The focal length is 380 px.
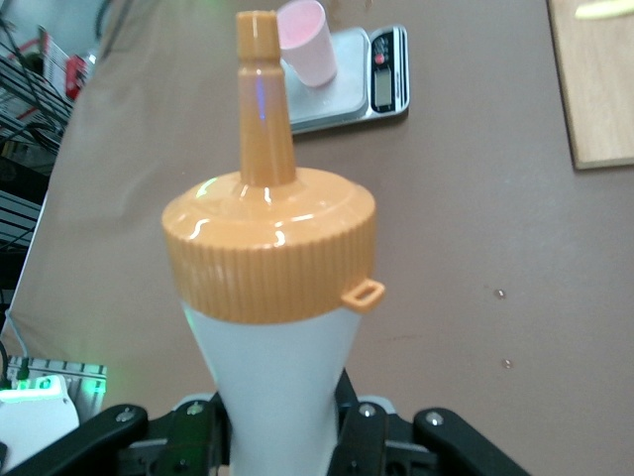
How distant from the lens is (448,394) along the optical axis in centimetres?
38.9

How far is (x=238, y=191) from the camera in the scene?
3.44 inches

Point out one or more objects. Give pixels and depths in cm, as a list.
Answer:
- orange nozzle cap [266,233]: 7.3 cm

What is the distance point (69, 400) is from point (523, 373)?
0.603 meters

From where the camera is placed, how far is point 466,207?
0.444m

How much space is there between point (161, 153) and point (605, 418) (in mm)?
692

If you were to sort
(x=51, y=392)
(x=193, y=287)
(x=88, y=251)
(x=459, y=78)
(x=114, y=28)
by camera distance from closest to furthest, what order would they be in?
(x=193, y=287)
(x=459, y=78)
(x=51, y=392)
(x=88, y=251)
(x=114, y=28)

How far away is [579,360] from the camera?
1.178 feet

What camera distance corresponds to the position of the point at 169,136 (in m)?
0.669

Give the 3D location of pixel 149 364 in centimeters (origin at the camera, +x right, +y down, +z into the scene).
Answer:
(-23.8, 17.4, 53.3)

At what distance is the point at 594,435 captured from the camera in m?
0.338

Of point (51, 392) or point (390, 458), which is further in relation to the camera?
point (51, 392)

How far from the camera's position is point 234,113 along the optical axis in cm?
63.0

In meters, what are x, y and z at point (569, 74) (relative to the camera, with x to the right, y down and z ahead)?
(0.284, -0.187, 0.432)

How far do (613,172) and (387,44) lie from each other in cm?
32.4

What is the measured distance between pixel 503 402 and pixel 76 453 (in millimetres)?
381

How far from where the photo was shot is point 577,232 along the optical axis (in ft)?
1.293

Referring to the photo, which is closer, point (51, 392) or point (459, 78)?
point (459, 78)
